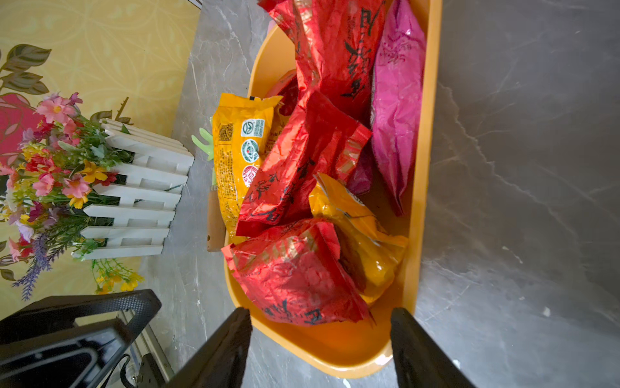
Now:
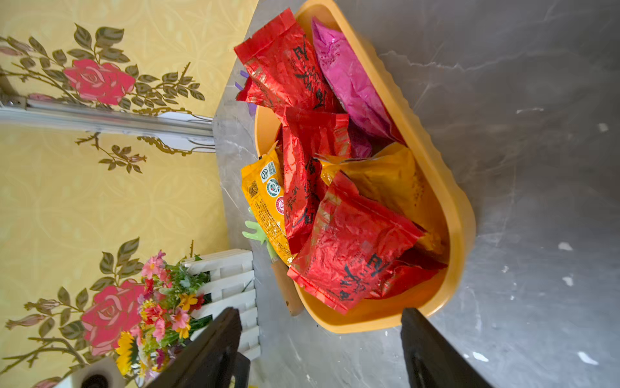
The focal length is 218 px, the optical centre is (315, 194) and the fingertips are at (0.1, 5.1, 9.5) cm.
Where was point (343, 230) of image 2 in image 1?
[301, 273]
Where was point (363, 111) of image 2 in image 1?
[388, 146]
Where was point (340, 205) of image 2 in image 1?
[312, 253]
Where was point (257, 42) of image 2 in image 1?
out of view
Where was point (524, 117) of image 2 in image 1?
[504, 256]
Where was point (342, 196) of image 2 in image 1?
[321, 244]
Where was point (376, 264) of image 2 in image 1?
[314, 318]
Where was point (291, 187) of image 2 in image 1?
[270, 170]
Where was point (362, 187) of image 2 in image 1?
[344, 244]
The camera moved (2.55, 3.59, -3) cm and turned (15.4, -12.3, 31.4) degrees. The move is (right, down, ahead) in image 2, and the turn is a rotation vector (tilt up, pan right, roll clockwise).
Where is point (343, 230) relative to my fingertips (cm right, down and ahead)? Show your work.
Same point in image 1: (301, 273)
Lens distortion: small
Without the rotation = (301, 273) rotated by (-15.4, 12.3, -31.4) degrees = (417, 330)
Parallax in y = 330 − 230 = 100 px
Pixels from centre = 330 − 194 = 136 px
Depth = (focal length × move down − pixels from centre × move ahead) ÷ parallax = (218 × 3.59 − 136 × (-3)) ÷ 100 = (782.62 − (-408)) ÷ 100 = 1190.62 ÷ 100 = 11.9 cm
Right of the camera ≈ 1.5 cm
Down from the camera ≈ 1.8 cm
From the fingertips = (right, down, depth) − fingertips = (1.5, 1.8, 11.9) − (0.1, 5.1, 9.5) = (1.4, -3.3, 2.4) cm
Is that point where the fingertips would close? no
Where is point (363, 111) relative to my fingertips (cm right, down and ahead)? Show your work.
Same point in image 1: (388, 146)
Lens distortion: small
Without the rotation = (388, 146) rotated by (-15.4, 12.3, -31.4) degrees = (415, 156)
Parallax in x = 415 − 363 = 52 px
Pixels from centre = 415 − 315 = 100 px
Depth = (focal length × move right − pixels from centre × move ahead) ÷ parallax = (218 × 2.55 − 100 × (-3)) ÷ 52 = (555.9 − (-300)) ÷ 52 = 855.9 ÷ 52 = 16.5 cm
Right of the camera ≈ 3.7 cm
Down from the camera ≈ -5.9 cm
From the fingertips = (right, down, depth) − fingertips = (3.7, -5.9, 16.5) − (0.1, 5.1, 9.5) = (3.6, -11.0, 7.0) cm
Is that point where the fingertips would close? no
